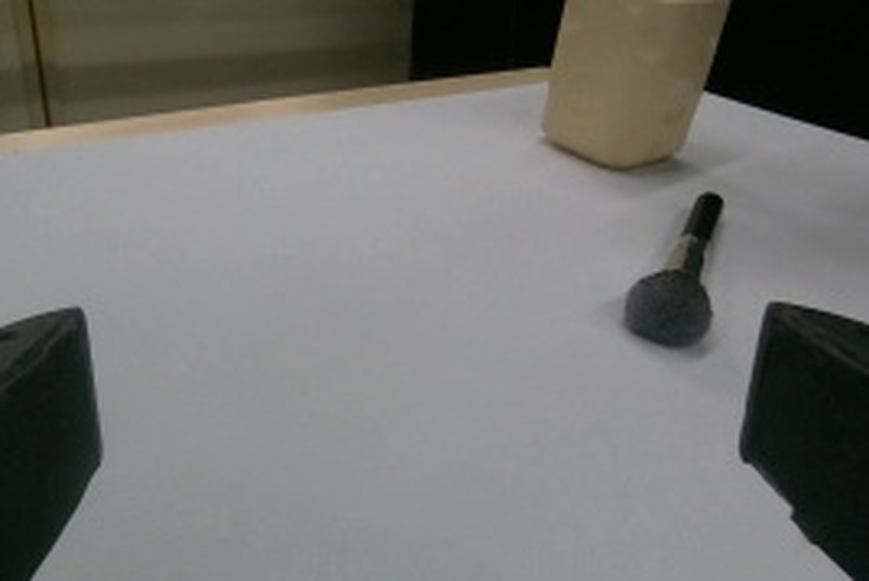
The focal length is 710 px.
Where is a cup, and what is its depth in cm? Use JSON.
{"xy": [640, 37], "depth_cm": 42.1}
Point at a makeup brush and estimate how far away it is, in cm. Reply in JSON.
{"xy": [666, 316], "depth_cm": 28.9}
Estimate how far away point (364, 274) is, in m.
0.328
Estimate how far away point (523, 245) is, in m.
0.366
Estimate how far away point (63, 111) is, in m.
1.489
